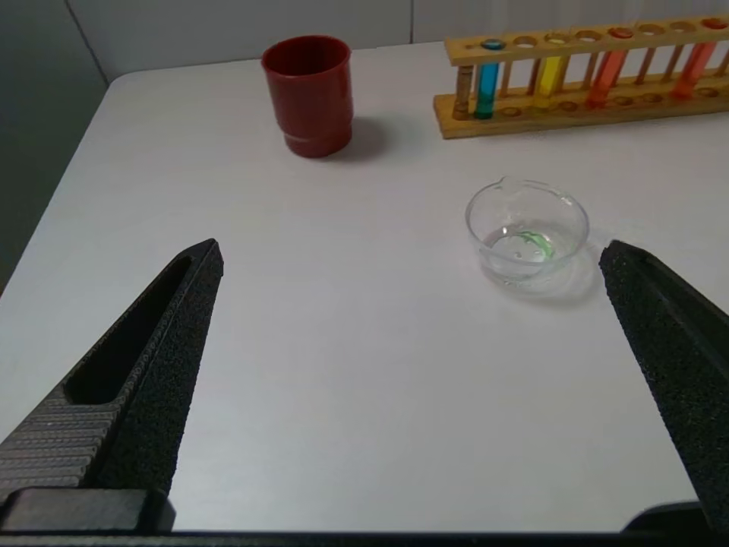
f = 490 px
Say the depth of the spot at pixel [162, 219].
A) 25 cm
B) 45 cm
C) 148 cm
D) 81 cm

B

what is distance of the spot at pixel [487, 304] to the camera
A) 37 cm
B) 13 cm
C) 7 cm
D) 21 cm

A

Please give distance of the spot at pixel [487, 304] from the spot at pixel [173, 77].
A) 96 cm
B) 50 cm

B

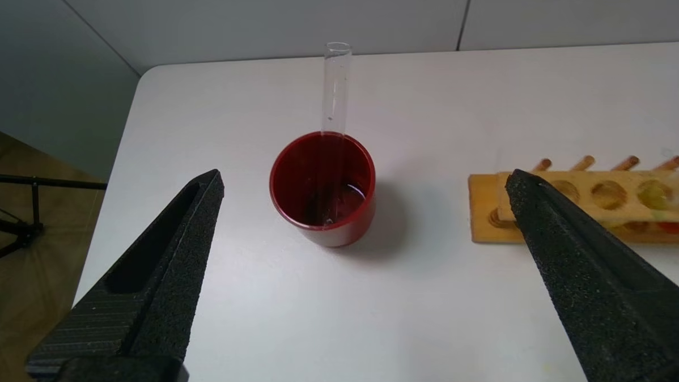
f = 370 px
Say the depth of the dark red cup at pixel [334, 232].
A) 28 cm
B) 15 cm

A

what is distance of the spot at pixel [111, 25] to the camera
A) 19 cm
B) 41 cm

B

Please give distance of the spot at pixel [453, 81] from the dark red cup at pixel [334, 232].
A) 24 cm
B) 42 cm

A

